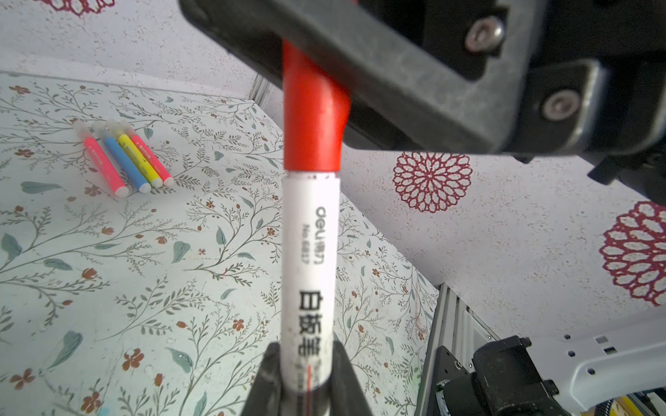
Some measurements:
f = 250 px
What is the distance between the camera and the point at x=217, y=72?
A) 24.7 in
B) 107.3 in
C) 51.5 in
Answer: A
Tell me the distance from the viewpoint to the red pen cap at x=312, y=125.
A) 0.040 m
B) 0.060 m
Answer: B
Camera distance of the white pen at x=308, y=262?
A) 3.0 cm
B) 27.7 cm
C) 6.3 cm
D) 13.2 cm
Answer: C
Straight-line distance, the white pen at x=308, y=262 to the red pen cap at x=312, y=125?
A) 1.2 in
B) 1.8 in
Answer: A
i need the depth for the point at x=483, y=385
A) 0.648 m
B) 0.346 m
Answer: B
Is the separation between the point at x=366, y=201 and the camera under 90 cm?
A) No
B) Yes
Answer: B
